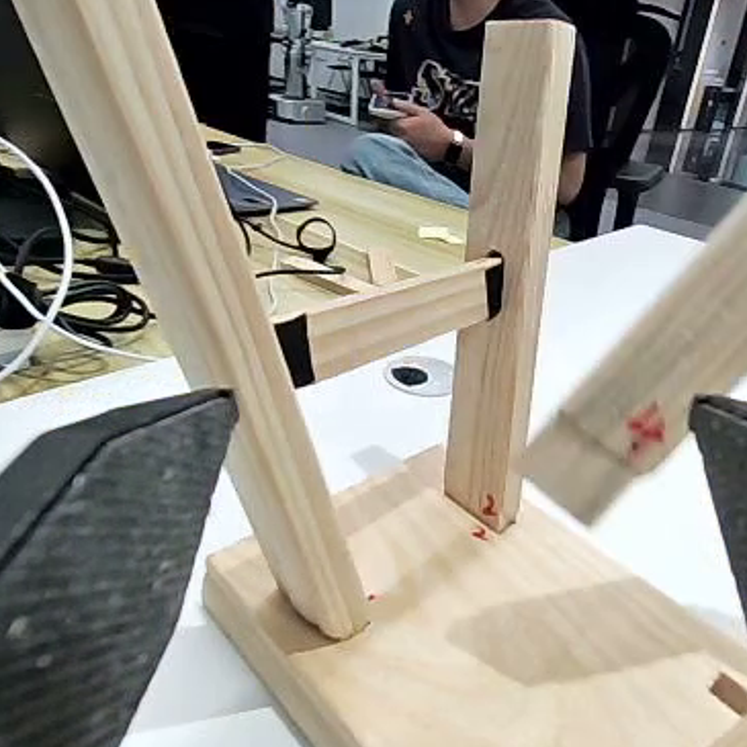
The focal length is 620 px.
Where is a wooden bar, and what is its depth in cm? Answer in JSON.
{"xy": [524, 99], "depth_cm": 21.8}
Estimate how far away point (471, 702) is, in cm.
21.1
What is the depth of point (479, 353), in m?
0.266
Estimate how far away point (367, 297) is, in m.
0.200
